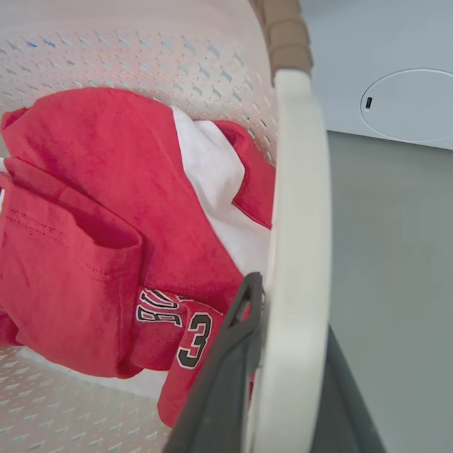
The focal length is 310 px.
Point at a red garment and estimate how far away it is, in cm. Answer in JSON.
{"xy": [106, 277], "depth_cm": 15.6}
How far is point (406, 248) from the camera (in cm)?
36.8
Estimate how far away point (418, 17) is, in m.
0.218
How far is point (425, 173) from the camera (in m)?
0.385
